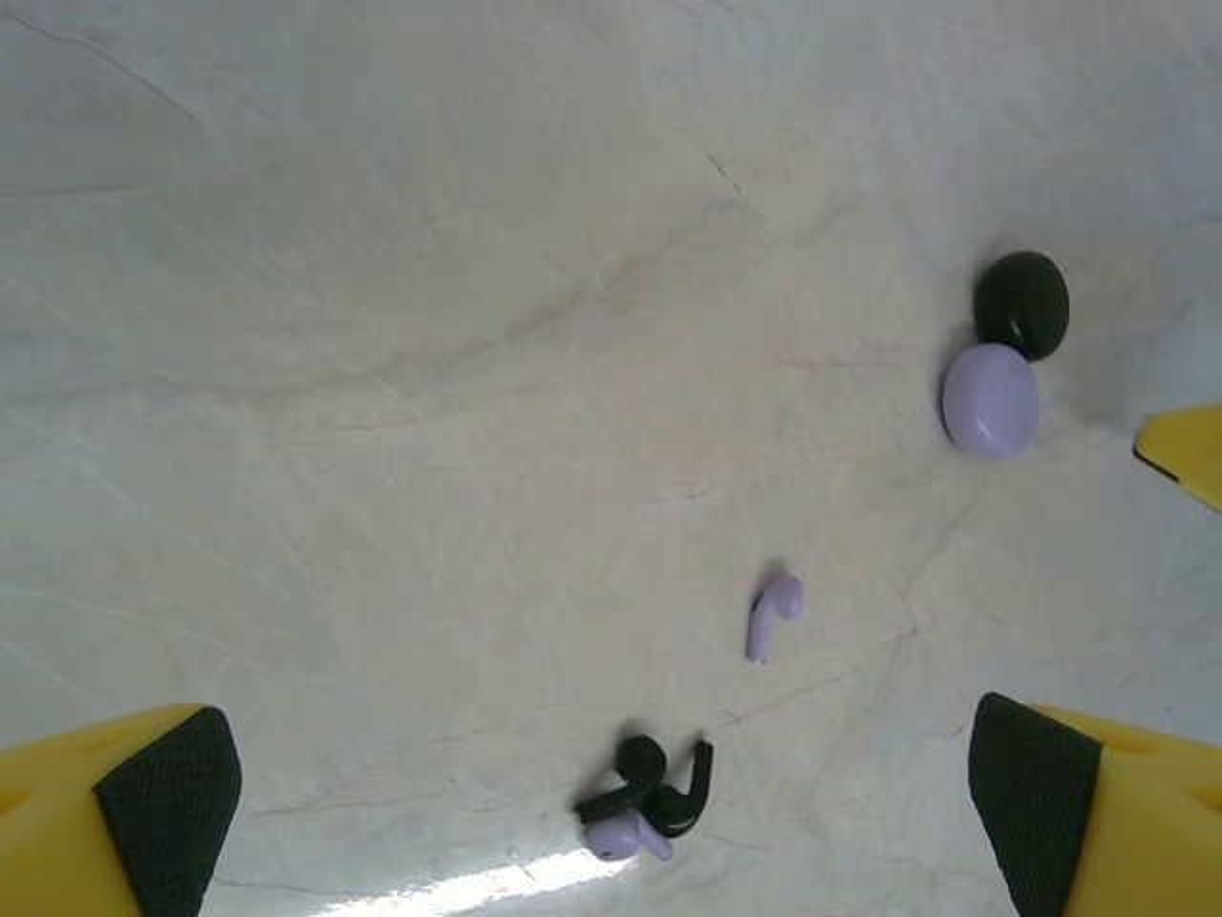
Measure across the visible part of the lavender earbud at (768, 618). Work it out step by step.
True size ≈ 3.0 cm
Endpoints: (746, 649), (798, 580)
Apparent size = sqrt((798 - 746)^2 + (649 - 580)^2) = 86 px
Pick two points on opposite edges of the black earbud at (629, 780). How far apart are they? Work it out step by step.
True size ≈ 2.8 cm
Endpoints: (601, 820), (655, 744)
Apparent size = sqrt((655 - 601)^2 + (820 - 744)^2) = 93 px
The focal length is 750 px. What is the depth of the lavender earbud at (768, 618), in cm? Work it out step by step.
Depth = focal length * true size / apparent size = 750 * 3.0 / 86 = 26.2 cm
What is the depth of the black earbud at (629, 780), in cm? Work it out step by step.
Depth = focal length * true size / apparent size = 750 * 2.8 / 93 = 22.6 cm
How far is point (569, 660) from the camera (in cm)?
23.0
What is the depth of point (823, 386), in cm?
28.5
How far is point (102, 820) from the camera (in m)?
0.072
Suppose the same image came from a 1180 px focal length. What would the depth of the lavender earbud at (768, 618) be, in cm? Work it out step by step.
Depth = focal length * true size / apparent size = 1180 * 3.0 / 86 = 41.2 cm
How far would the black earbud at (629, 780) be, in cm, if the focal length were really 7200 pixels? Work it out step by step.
Depth = focal length * true size / apparent size = 7200 * 2.8 / 93 = 216.8 cm
